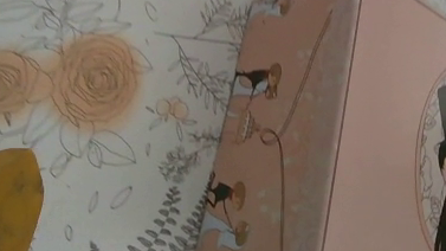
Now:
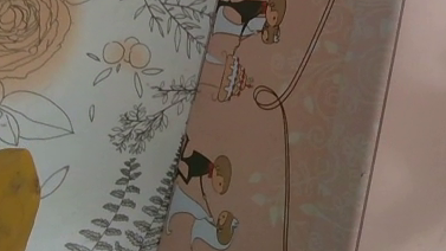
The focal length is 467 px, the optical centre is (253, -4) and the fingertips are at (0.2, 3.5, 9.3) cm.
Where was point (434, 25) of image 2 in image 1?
[379, 78]
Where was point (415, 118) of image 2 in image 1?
[368, 143]
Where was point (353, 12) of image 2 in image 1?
[322, 71]
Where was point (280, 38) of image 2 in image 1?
[277, 94]
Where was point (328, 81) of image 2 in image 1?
[307, 118]
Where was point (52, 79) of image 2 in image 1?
[123, 124]
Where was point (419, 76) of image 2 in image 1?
[370, 112]
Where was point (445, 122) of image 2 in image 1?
[395, 150]
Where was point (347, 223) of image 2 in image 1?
[318, 209]
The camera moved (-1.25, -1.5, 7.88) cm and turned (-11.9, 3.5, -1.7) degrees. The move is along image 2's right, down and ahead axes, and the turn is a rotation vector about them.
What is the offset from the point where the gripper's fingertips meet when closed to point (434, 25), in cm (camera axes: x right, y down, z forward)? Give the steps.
In image 1: (379, 78)
Lens distortion: small
Without the rotation = (379, 78) rotated by (11.9, -3.5, 1.7) degrees = (346, -17)
Disparity in x = 346 - 434 = -88 px
Pixels from centre = 346 - 253 = 93 px
Depth = (focal length * move right - pixels from centre * move ahead) / disparity = (467 * (-1.25) - 93 * 7.88) / (-88) = (-583.75 - 732.84) / (-88) = -1316.59 / (-88) = 15.0 cm
Right of the camera = (x - centre x) * depth / focal length = (434 - 253) * 15.0 / 467 = 5.8 cm
Down from the camera = (y - centre y) * depth / focal length = (25 - (-4)) * 15.0 / 467 = 0.9 cm
From the fingertips = (right, down, depth) - fingertips = (5.8, 0.9, 15.0) - (0.2, 3.5, 9.3) = (5.6, -2.6, 5.7) cm
Between the fingers? no
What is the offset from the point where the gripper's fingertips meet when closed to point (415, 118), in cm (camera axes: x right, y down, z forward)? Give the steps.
In image 1: (368, 143)
Lens distortion: small
Without the rotation = (368, 143) rotated by (11.9, -3.5, 1.7) degrees = (331, 43)
Disparity in x = 331 - 415 = -84 px
Pixels from centre = 331 - 253 = 78 px
Depth = (focal length * move right - pixels from centre * move ahead) / disparity = (467 * (-1.25) - 78 * 7.88) / (-84) = (-583.75 - 614.64) / (-84) = -1198.39 / (-84) = 14.3 cm
Right of the camera = (x - centre x) * depth / focal length = (415 - 253) * 14.3 / 467 = 5.0 cm
Down from the camera = (y - centre y) * depth / focal length = (118 - (-4)) * 14.3 / 467 = 3.7 cm
From the fingertips = (right, down, depth) - fingertips = (5.0, 3.7, 14.3) - (0.2, 3.5, 9.3) = (4.8, 0.2, 5.0) cm
Between the fingers? no
